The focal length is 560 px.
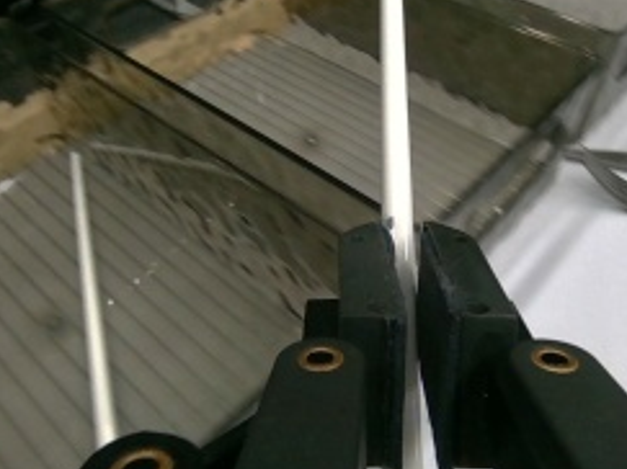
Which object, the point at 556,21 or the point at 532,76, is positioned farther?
the point at 532,76

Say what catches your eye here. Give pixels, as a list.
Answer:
- white chopstick [396, 91]

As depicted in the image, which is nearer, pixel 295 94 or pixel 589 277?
pixel 589 277

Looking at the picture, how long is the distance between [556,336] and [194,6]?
31.0 centimetres

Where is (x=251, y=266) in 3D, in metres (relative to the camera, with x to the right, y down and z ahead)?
(-0.029, 0.015, 0.269)

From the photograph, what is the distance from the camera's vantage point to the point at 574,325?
25.4cm

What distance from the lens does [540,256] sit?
0.282m

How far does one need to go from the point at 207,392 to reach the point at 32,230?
0.140 m

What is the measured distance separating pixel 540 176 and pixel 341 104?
14.0 cm

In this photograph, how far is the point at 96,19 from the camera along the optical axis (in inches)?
13.50

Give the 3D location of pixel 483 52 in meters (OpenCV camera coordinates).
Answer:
(0.103, -0.110, 0.332)

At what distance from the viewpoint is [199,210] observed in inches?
10.75

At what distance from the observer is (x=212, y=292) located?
0.891 ft

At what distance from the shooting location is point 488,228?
0.260 meters

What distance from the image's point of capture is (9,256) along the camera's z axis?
0.293 metres

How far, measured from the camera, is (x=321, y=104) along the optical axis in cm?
37.1

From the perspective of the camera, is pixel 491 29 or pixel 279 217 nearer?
pixel 279 217

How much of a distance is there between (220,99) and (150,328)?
0.590ft
